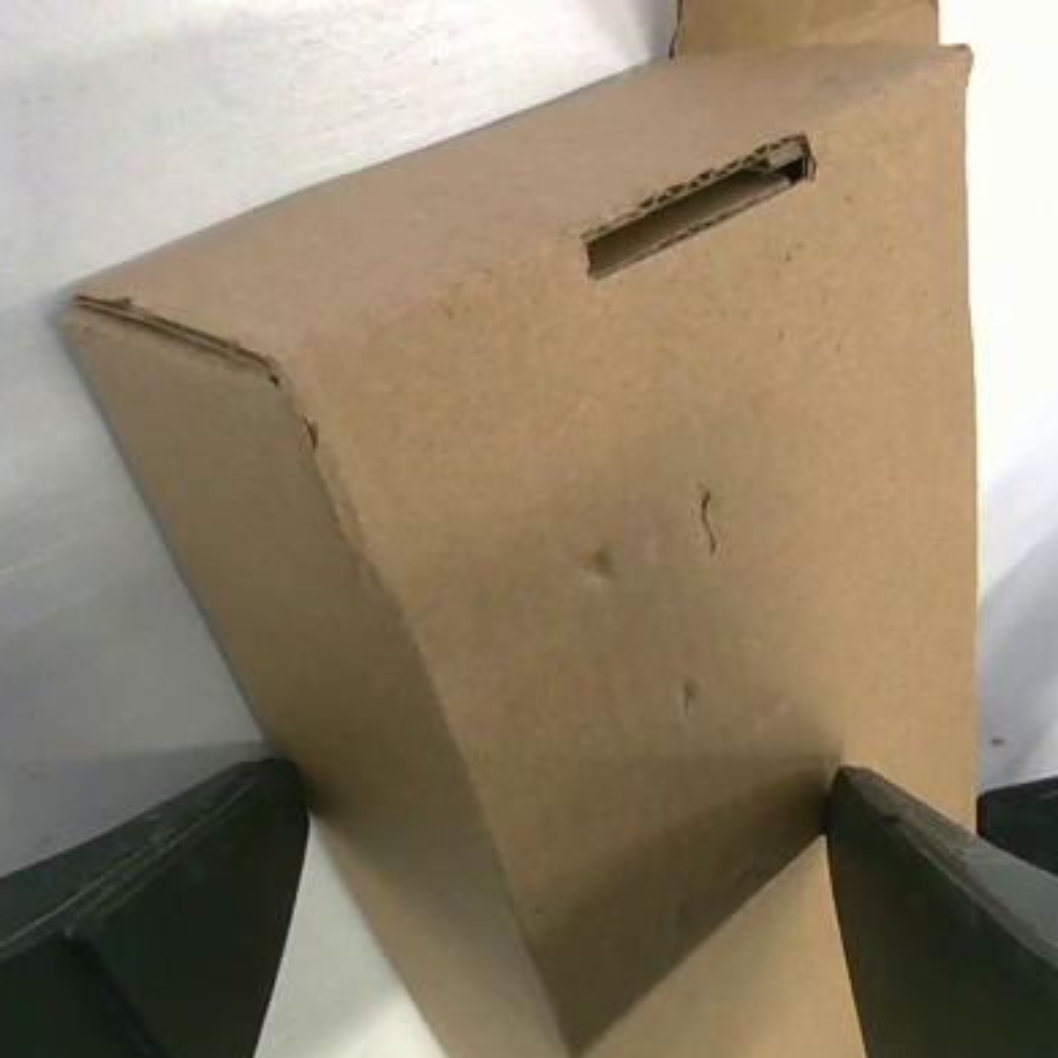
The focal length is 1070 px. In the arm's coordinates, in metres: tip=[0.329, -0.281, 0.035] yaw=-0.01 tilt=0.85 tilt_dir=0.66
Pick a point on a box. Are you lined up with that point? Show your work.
Box: at (545, 441)
Where the gripper would land if it went straight down: (544, 773)
Offset right in the picture ≈ -0.023 m
Offset up in the picture ≈ 0.054 m
Picture right, in the arm's axes = (cos(yaw), sin(yaw)) = (cos(-0.01), sin(-0.01)) = (1.000, -0.010)
Picture up, in the arm's axes = (-sin(yaw), cos(yaw)) = (0.010, 1.000)
Move = offset right × picture right + offset up × picture up = -0.023 × (1.000, -0.010) + 0.054 × (0.010, 1.000) = (-0.022, 0.054) m
Target = tip + move = (0.329, -0.281) + (-0.022, 0.054) = (0.307, -0.227) m
Length of the move = √((-0.022)² + 0.054²) = 0.058 m
Lined up (within 0.02 m)? 0.058 ≥ 0.02, so no
